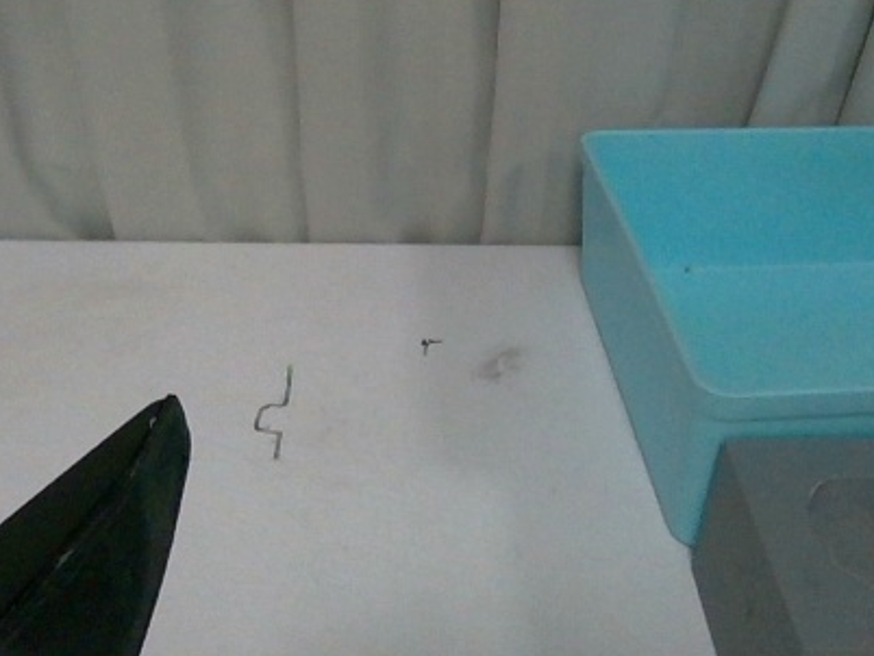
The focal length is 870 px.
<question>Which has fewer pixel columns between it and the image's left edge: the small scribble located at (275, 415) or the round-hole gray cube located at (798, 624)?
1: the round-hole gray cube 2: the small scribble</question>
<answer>2</answer>
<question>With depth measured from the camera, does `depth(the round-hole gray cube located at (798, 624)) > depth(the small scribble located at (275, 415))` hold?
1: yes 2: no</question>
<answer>2</answer>
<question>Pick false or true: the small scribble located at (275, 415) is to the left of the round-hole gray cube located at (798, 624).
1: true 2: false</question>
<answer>1</answer>
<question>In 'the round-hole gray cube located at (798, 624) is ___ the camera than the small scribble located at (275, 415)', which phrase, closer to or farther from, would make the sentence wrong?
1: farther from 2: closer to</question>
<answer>1</answer>
